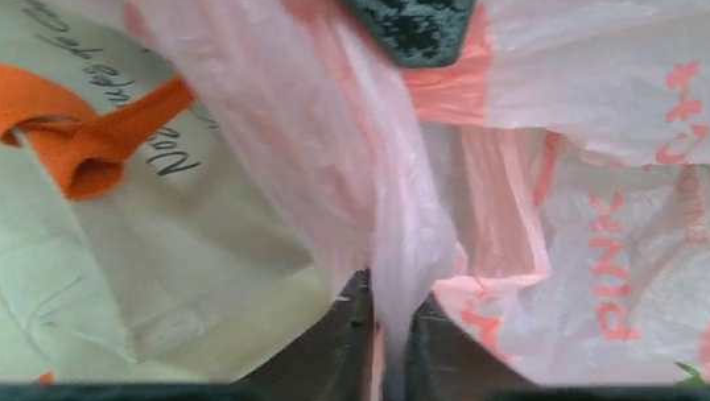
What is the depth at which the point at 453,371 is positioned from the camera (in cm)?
8.1

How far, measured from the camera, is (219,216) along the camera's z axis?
0.852ft

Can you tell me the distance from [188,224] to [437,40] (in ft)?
0.587

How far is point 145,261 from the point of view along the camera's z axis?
0.711ft

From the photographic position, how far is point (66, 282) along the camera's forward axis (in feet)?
1.237

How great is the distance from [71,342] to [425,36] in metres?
0.218

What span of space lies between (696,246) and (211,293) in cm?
19.7

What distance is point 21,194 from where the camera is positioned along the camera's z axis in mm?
384

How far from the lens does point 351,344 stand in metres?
0.092

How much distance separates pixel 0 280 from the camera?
0.356 m

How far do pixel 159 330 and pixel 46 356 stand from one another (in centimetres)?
18.8

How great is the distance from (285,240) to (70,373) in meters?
0.107

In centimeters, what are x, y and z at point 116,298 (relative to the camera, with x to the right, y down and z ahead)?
(-8.0, 3.3, 19.6)

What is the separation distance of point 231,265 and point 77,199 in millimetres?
62

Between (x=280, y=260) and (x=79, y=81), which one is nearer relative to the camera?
(x=280, y=260)

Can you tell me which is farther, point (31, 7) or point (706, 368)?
point (31, 7)

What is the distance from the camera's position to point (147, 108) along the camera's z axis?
0.230 meters

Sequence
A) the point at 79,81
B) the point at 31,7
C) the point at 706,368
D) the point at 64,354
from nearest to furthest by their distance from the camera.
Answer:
the point at 706,368 → the point at 64,354 → the point at 79,81 → the point at 31,7

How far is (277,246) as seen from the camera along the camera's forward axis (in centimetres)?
25.3

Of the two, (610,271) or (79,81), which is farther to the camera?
(79,81)

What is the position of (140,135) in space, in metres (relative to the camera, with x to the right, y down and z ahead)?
(-0.083, -0.025, 0.226)

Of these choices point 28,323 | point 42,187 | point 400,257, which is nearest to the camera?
point 400,257

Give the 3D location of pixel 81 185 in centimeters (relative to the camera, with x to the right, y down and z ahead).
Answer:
(-9.9, -0.5, 21.3)
